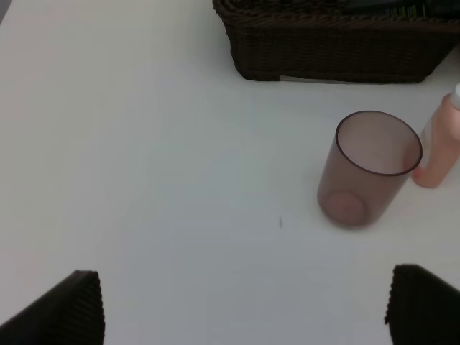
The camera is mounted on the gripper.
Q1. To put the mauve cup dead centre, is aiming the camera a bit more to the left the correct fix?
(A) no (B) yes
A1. A

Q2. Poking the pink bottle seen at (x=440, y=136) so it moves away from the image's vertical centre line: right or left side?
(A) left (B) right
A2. A

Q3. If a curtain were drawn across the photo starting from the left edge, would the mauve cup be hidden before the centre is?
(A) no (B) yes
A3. A

